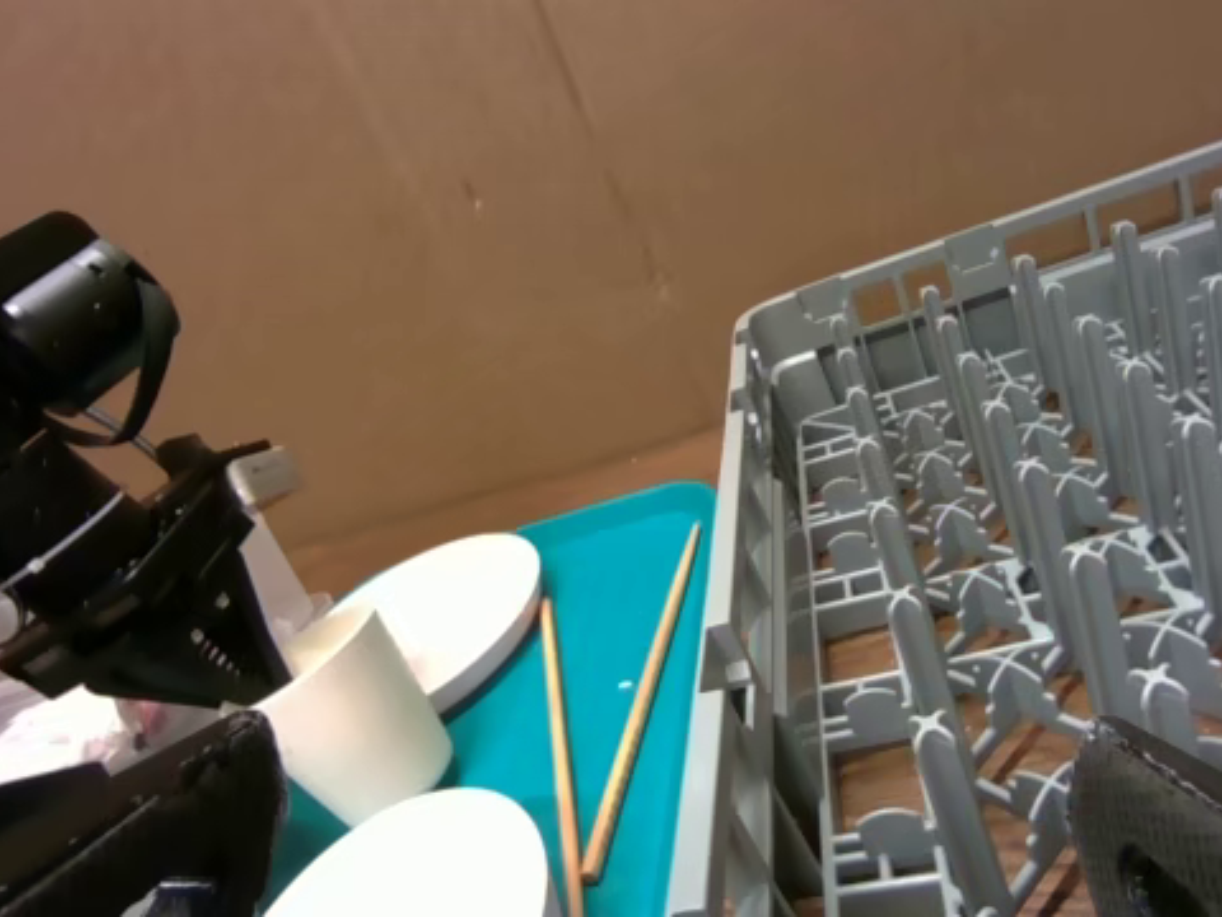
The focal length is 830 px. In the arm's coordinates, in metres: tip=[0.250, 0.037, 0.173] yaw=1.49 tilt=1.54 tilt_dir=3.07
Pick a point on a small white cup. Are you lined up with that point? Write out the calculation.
Small white cup: pixel (365, 750)
Where the gripper would land, going straight down: below the image
Gap right in the image ≈ -0.198 m
Gap up in the image ≈ 0.194 m
Image right, in the arm's axes = (cos(yaw), sin(yaw)) = (cos(1.49), sin(1.49)) = (0.081, 0.997)
Image up, in the arm's axes = (-sin(yaw), cos(yaw)) = (-0.997, 0.081)
Move = gap right × image right + gap up × image up = -0.198 × (0.081, 0.997) + 0.194 × (-0.997, 0.081) = (-0.209, -0.182) m
New position = tip + move = (0.250, 0.037) + (-0.209, -0.182) = (0.041, -0.145) m
Length of the move = √((-0.209)² + (-0.182)²) = 0.277 m
Lined up (within 0.02 m)? 0.277 ≥ 0.02, so no
